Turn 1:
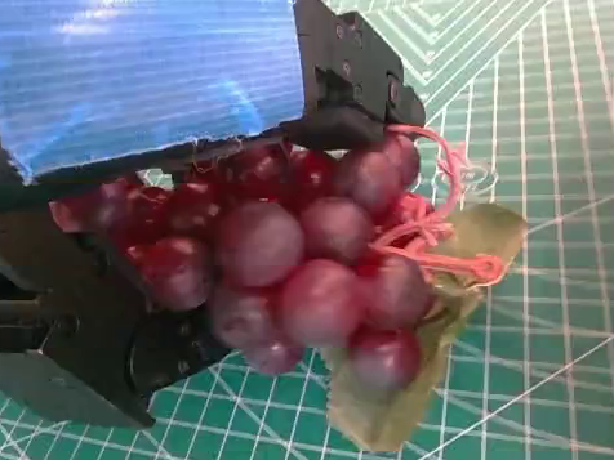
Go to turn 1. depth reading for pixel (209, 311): 10.7 centimetres
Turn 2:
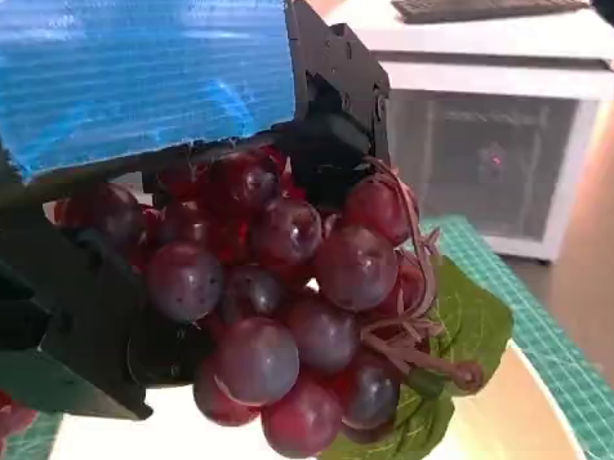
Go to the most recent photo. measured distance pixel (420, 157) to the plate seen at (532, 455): 110.1 centimetres
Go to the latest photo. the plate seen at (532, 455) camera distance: 24.3 centimetres
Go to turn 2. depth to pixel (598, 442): 28.4 centimetres
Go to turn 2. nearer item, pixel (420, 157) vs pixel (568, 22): Pixel (568, 22)
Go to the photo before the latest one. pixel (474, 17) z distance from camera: 24.3 centimetres
